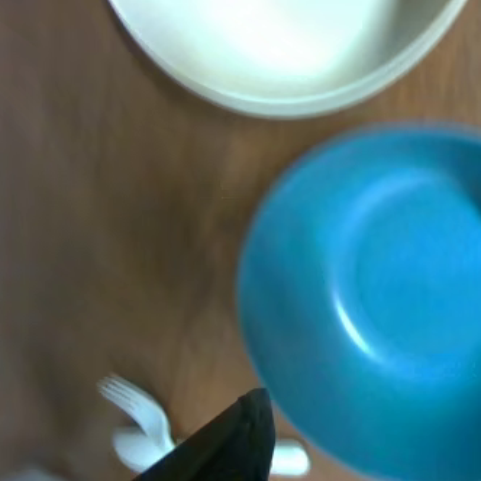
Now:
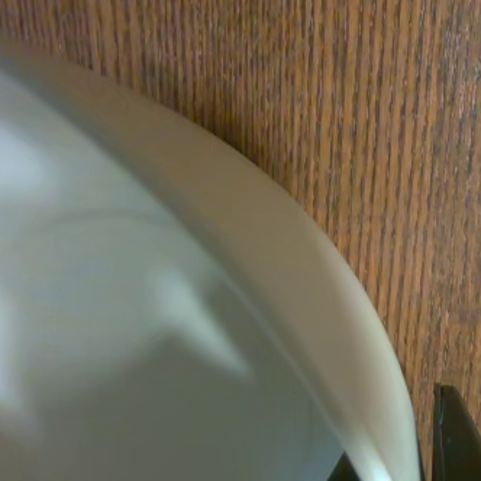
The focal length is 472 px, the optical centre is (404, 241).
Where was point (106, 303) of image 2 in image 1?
out of view
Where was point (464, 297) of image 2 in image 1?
out of view
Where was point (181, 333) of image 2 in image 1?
out of view
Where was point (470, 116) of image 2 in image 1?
out of view
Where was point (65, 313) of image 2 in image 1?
out of view
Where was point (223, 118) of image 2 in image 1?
out of view
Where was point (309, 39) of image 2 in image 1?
out of view
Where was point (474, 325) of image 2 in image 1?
out of view
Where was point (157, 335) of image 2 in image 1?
out of view
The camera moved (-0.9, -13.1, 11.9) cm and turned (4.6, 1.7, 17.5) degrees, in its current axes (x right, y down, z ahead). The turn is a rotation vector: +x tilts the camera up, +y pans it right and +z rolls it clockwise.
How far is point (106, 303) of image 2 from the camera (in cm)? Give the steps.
Same point in image 1: out of view, so can't triangulate
Depth ≈ 11.7 cm
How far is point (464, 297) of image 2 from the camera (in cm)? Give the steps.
Same point in image 1: out of view, so can't triangulate
Depth ≈ 10.8 cm
